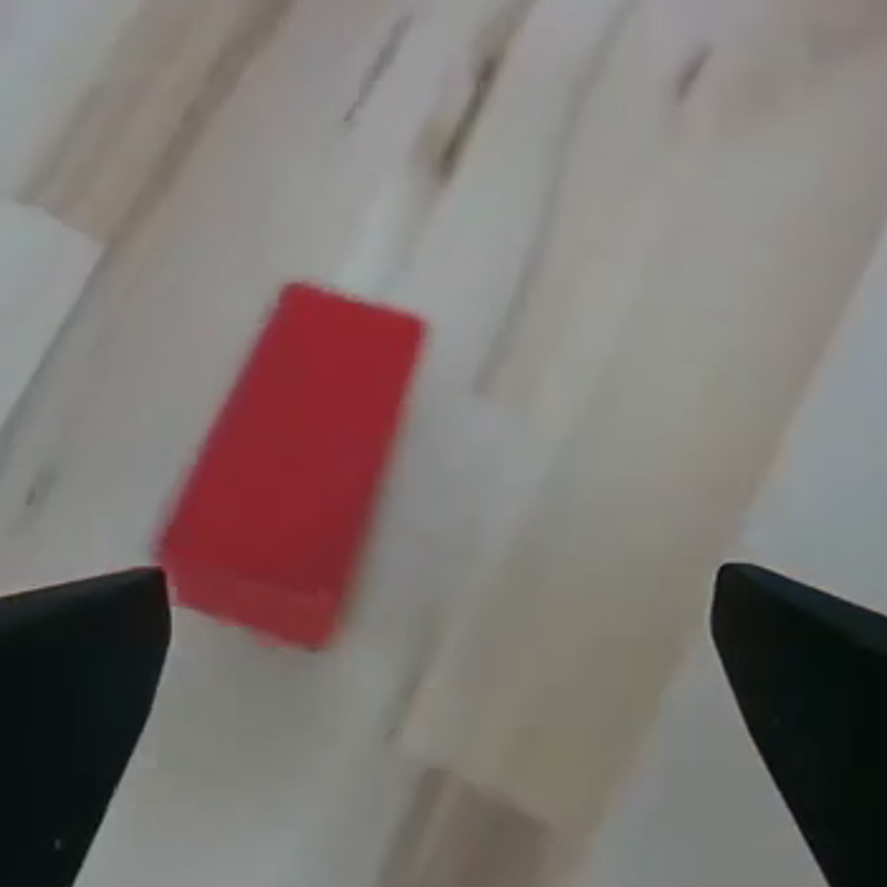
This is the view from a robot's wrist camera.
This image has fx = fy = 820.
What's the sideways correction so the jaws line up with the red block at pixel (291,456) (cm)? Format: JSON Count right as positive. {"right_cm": -2.3}
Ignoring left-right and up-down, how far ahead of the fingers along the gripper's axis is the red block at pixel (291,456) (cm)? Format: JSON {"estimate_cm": 3.0}
